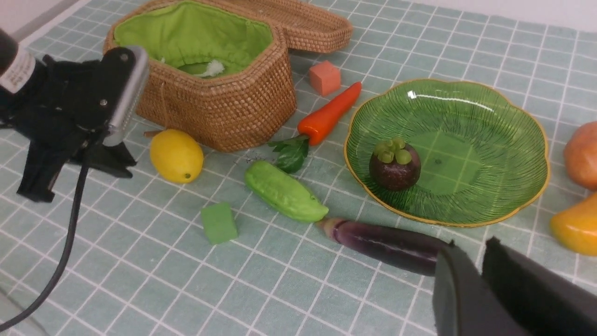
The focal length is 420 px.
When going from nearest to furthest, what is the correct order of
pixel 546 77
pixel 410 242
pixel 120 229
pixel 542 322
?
pixel 542 322
pixel 410 242
pixel 120 229
pixel 546 77

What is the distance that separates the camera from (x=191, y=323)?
0.464 meters

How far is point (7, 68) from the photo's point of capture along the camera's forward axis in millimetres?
311

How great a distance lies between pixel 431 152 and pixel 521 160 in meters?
0.111

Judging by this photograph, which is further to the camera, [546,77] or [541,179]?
[546,77]

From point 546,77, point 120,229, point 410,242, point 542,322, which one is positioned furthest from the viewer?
point 546,77

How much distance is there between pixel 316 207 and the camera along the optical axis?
1.640ft

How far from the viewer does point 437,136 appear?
600mm

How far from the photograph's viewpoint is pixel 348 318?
0.451 meters

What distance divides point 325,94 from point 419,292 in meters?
0.348

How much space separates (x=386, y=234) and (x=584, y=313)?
1.299ft

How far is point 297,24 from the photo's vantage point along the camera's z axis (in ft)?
2.425

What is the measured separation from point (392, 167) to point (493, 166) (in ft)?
0.505

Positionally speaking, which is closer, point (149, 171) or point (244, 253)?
point (244, 253)

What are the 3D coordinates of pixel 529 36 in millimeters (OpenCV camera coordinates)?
(372, -234, 712)

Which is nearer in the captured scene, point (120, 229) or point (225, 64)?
point (120, 229)

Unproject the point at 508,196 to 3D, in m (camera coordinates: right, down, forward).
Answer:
(0.243, 0.026, 0.515)

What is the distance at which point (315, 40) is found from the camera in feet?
2.121

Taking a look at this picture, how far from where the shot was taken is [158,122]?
0.656 m

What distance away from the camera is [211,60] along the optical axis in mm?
716

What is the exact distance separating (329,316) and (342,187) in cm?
16.9

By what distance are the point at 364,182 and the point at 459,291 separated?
453mm

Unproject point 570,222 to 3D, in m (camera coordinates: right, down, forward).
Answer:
(0.283, 0.050, 0.459)
